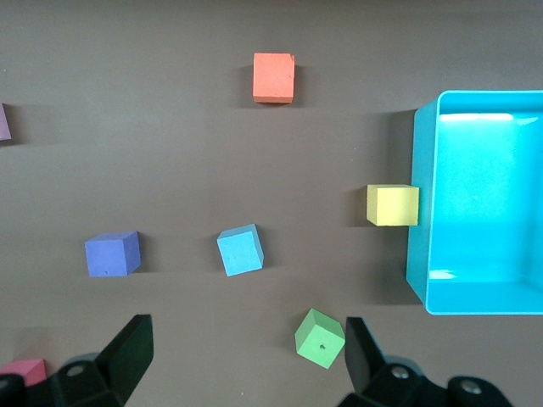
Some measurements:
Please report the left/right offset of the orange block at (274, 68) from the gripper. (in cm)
right: 1.5 cm
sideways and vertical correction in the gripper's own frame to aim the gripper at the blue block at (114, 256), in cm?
left: 23.9 cm, down: 6.3 cm
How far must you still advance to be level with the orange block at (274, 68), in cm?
33.8 cm
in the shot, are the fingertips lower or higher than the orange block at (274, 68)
lower
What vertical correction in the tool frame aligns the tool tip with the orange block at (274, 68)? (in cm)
up: 22.0 cm
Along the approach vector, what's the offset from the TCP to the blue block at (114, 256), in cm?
35.2 cm
